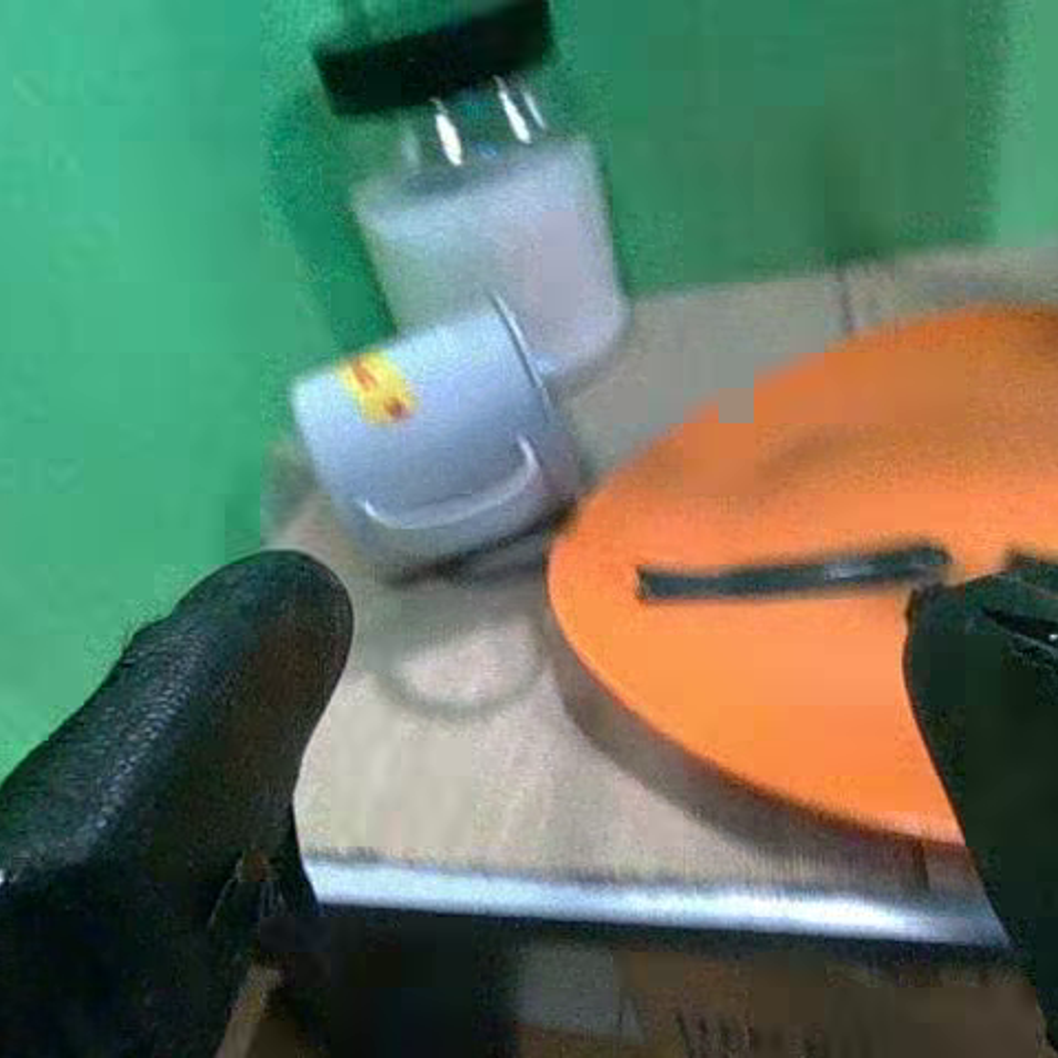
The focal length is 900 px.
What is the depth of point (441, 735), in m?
0.288
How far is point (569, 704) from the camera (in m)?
0.285
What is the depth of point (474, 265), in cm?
36.5
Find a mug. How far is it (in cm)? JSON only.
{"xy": [437, 426], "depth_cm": 30.3}
